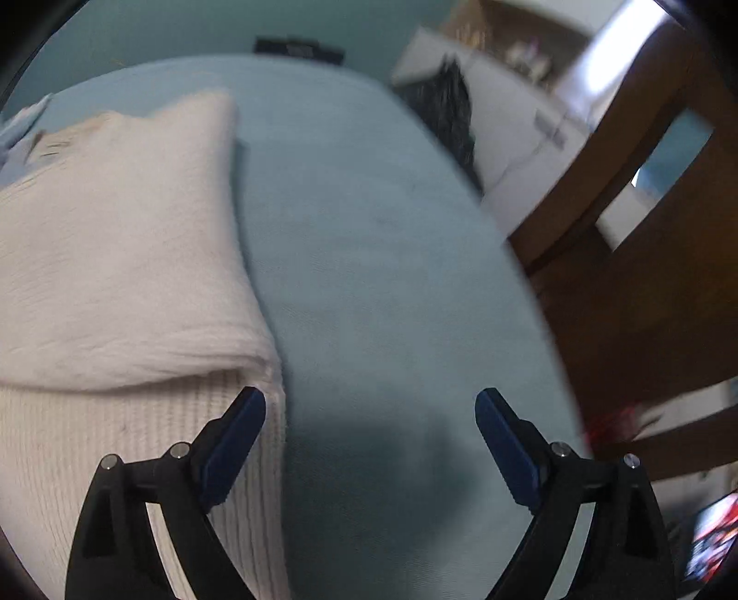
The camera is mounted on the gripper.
> Tell me if point (477, 467) is beyond 30 cm from the camera. (Y/N)
N
> Tell me if point (392, 467) is beyond 30 cm from the camera. (Y/N)
N
> Tell me if point (510, 278) is beyond 60 cm from the camera. (Y/N)
N
> Tell me if point (370, 177) is beyond 39 cm from the camera. (Y/N)
N
> Tell me if point (587, 168) is beyond 10 cm from the camera. (Y/N)
Y
> Tell me if point (451, 263) is beyond 22 cm from the camera. (Y/N)
Y
